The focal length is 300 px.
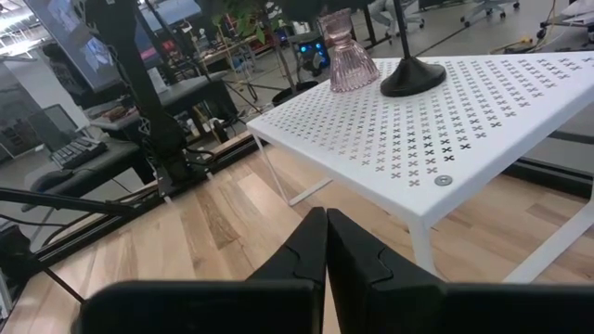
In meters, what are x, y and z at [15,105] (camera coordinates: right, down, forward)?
(-3.483, -0.790, 3.690)

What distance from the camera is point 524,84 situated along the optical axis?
0.24 meters

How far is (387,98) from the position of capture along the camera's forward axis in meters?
0.33

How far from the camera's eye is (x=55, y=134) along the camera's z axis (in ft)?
13.14

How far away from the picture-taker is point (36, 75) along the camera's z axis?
3.77 metres

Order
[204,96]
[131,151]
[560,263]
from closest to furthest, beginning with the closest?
[560,263] → [131,151] → [204,96]

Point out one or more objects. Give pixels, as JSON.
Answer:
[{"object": "pink glass holder", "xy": [342, 48]}]

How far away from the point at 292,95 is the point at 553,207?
560 millimetres

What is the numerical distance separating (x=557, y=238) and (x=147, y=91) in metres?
0.65

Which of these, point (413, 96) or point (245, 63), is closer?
point (413, 96)

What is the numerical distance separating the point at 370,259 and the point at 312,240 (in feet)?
0.05

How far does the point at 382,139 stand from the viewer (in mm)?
254

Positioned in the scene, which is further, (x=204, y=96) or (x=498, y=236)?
(x=204, y=96)

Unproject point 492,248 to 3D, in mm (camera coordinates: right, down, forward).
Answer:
(200, 81, 308)

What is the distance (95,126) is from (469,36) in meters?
4.17

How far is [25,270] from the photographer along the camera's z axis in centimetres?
62.3

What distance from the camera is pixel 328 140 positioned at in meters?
0.29

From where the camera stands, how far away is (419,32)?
448.2 cm
